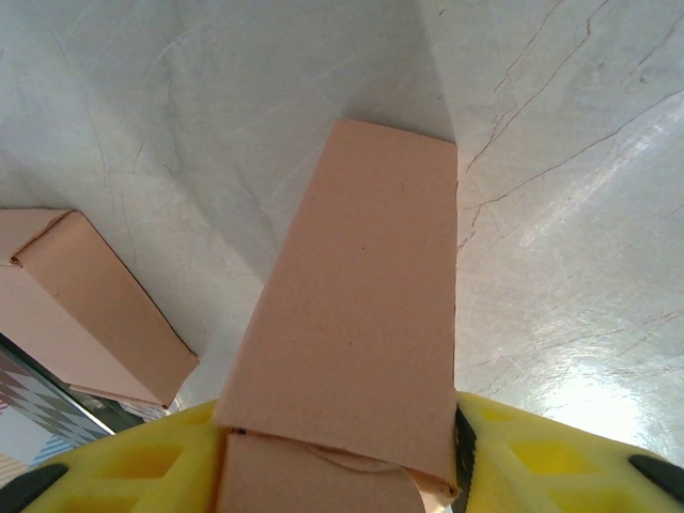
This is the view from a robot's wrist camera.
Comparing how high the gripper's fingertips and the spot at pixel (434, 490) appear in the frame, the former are higher.
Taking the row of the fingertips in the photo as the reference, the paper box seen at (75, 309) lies above it.
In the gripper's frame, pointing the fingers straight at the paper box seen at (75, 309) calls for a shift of 15 cm left and 5 cm down.
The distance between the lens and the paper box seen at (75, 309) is 23 cm.
